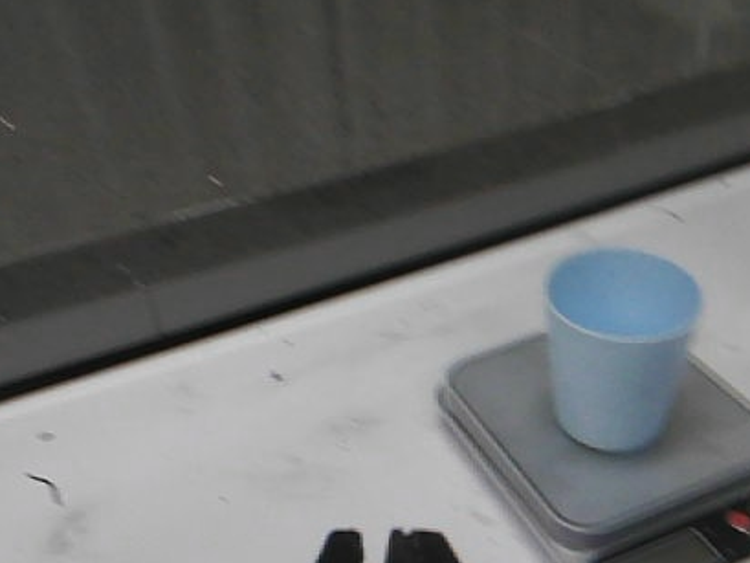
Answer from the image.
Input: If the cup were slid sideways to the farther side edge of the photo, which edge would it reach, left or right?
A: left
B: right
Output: A
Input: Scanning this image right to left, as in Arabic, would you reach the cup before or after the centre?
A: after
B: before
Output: B
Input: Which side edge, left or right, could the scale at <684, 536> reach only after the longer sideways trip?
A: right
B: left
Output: B
